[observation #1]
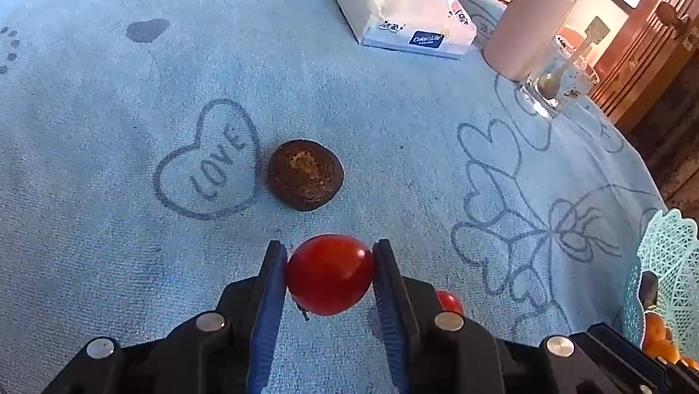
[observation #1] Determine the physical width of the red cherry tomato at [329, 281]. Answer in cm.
Approx. 3.0 cm.

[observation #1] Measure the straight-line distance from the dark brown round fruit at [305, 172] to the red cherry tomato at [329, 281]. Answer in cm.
Approx. 8.1 cm.

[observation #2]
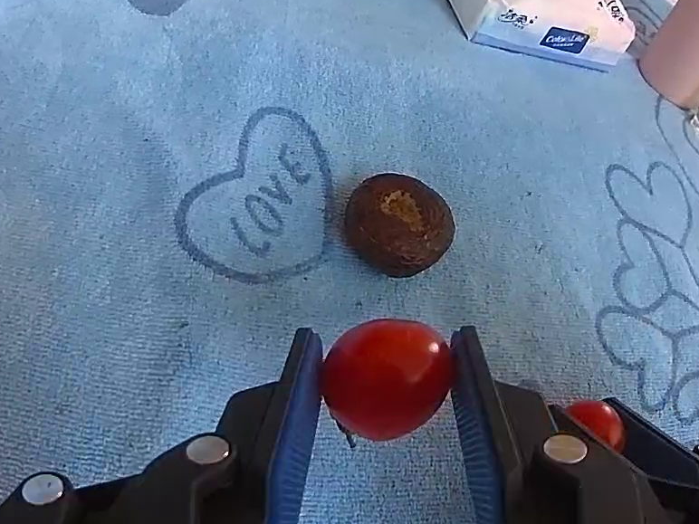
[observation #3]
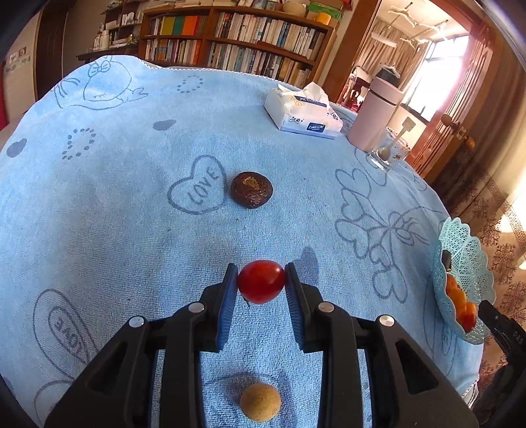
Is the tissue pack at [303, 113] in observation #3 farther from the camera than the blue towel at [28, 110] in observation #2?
Yes.

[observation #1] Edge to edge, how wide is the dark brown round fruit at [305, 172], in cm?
Approx. 3.9 cm.

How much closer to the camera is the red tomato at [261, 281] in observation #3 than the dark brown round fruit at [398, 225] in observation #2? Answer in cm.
7.8 cm.

